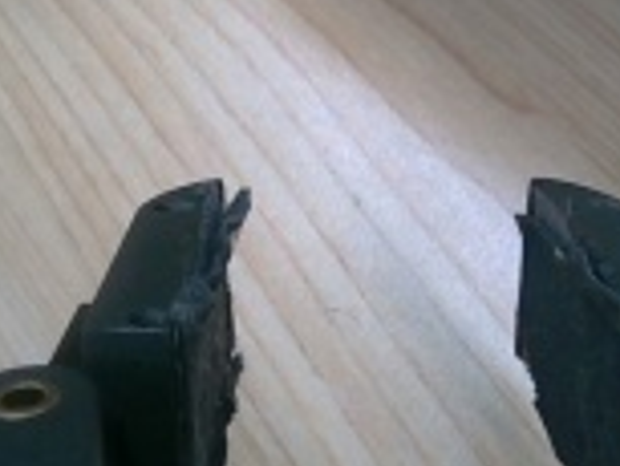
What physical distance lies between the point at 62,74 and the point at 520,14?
0.094 meters

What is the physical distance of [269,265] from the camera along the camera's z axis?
0.158m

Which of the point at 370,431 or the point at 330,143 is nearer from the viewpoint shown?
the point at 370,431

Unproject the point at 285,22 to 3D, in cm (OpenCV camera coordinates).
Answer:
(-0.5, -4.2, 17.6)

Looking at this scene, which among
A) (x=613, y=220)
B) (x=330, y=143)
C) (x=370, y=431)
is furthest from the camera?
(x=330, y=143)

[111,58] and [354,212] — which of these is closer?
[354,212]

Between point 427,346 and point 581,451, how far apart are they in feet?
0.196

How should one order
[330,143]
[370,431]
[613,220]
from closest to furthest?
[613,220] < [370,431] < [330,143]

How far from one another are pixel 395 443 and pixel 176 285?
7.4cm

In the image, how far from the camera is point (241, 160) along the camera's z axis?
0.549 feet

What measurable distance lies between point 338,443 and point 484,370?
0.087 feet

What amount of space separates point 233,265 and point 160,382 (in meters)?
0.087

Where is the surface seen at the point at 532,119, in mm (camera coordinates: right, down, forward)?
(40, -20, 157)

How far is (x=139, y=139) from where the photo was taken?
17.4 centimetres

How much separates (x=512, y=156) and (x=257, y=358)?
5.7 cm

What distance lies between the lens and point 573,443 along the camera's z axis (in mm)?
90

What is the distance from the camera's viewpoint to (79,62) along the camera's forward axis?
0.604 feet

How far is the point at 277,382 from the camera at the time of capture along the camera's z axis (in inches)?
5.92

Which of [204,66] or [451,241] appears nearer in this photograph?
[451,241]

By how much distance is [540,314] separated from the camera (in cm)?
9.7

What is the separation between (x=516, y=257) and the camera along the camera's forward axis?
0.488 ft

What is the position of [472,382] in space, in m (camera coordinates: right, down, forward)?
(0.026, 0.024, 0.143)

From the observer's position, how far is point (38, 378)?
0.072 meters
